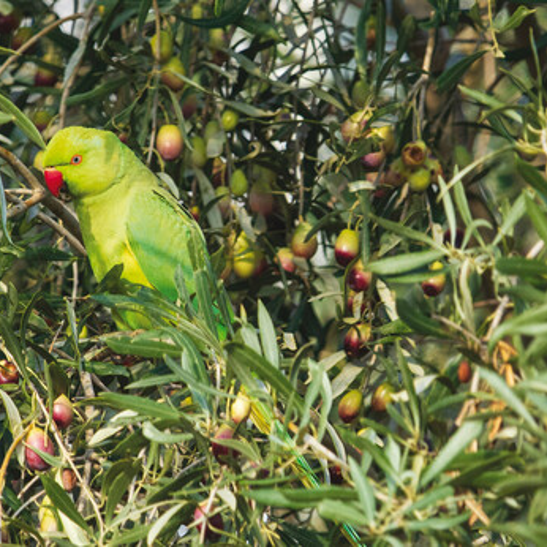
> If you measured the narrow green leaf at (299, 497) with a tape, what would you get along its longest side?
60 mm
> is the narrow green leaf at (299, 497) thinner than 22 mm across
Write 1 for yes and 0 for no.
1
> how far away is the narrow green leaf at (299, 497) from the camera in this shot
752 mm
